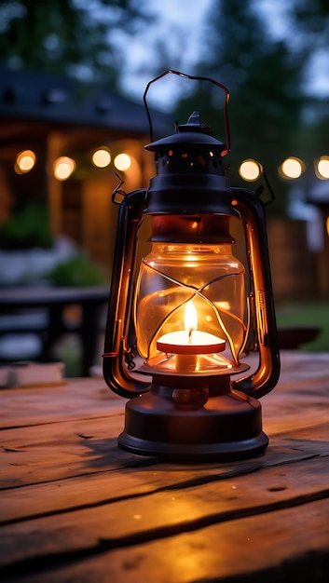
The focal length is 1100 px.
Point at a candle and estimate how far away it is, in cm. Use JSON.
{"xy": [190, 338], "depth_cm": 89.4}
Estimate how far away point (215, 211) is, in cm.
85.1
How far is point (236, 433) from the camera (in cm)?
85.4
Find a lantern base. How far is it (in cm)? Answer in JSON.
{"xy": [193, 427], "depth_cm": 84.6}
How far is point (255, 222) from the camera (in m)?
0.893
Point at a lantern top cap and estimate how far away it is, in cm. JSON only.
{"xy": [188, 136], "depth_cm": 86.7}
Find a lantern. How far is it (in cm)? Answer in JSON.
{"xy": [193, 306], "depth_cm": 90.2}
